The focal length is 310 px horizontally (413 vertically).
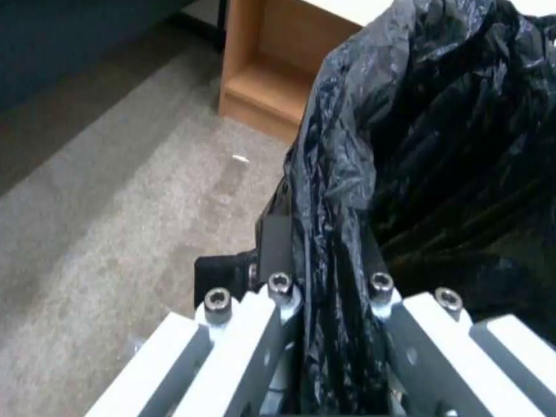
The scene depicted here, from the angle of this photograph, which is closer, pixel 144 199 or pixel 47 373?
pixel 47 373

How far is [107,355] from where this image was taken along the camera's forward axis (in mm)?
425

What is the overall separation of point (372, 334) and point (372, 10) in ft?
2.29

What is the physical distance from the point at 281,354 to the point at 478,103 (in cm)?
15.5

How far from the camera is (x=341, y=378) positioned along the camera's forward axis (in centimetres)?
9.0

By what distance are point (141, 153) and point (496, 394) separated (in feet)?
2.38

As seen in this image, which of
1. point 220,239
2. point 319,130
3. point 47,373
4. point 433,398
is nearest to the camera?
point 433,398

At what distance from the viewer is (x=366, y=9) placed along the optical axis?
2.206ft

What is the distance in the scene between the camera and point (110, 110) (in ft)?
2.48

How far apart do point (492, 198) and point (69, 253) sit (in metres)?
0.57

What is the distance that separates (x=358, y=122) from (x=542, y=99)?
0.406 feet

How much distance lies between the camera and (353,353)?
9.0 cm

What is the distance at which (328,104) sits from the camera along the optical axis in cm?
12.9

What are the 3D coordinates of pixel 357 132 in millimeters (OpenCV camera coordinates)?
(32, -23, 125)

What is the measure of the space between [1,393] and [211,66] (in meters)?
0.85

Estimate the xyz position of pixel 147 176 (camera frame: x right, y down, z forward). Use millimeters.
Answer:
(-271, -50, 650)

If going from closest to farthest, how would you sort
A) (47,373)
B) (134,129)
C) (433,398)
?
(433,398) → (47,373) → (134,129)

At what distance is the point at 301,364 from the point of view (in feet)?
0.32

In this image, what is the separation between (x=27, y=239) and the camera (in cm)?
49.6

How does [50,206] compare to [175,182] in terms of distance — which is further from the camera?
[175,182]

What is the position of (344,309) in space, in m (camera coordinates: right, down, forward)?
(0.020, 0.023, 0.095)

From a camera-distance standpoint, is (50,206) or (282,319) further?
(50,206)

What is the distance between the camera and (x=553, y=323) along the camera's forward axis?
18.9 cm
